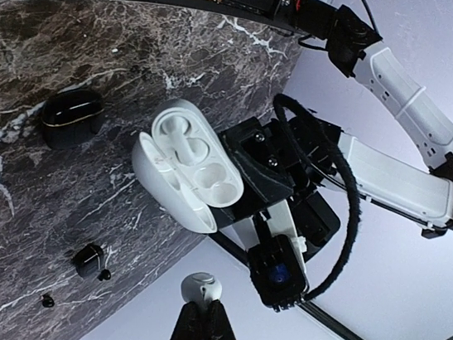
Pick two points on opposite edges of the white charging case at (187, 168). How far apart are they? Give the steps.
True size ~ 4.1 cm
Edge pixels: (156, 200), (218, 138)
Size in pixels = sqrt((218 - 156)**2 + (200 - 138)**2) = 88 px
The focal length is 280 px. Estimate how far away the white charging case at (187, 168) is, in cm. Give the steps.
Depth = focal length * true size / size in pixels = 280 * 4.1 / 88 = 13.0 cm
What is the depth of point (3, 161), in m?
0.178
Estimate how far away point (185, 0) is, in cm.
22.6
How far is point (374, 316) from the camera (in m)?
0.745
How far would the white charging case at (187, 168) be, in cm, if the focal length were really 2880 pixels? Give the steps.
Depth = focal length * true size / size in pixels = 2880 * 4.1 / 88 = 134.2 cm
